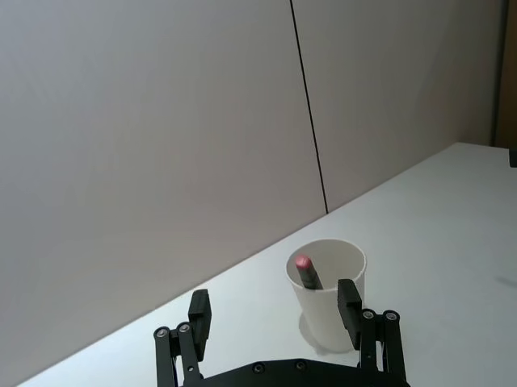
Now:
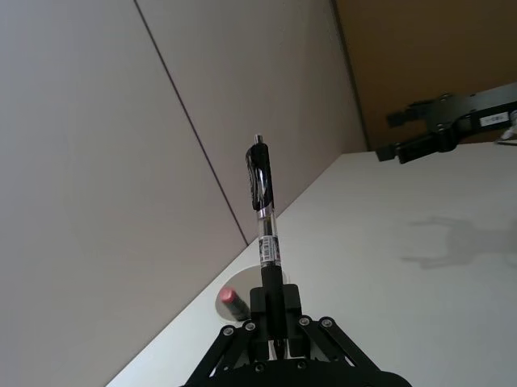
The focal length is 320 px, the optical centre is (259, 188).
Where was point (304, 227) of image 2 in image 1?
[392, 211]
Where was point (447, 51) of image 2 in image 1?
out of view
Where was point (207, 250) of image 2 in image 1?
[288, 208]
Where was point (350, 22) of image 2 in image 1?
out of view
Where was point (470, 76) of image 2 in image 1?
out of view
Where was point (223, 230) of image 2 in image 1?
[308, 192]
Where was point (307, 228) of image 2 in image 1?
[395, 213]
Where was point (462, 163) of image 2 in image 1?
out of view
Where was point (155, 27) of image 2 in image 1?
out of view
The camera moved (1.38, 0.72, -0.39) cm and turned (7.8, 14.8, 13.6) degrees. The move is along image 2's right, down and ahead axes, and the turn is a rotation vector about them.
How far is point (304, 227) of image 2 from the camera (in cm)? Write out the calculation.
Match in image 1: (392, 211)
Lens distortion: small
With the camera's turn undone = (392, 211) rotated by (-7.8, -14.8, -13.6) degrees = (311, 231)
Shift in x = 311 − 304 = 7 px, too small to triangulate
Estimated depth ≈ 61.5 cm
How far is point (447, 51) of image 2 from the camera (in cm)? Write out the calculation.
Match in image 1: out of view, so can't triangulate
Estimated depth ≈ 71.9 cm
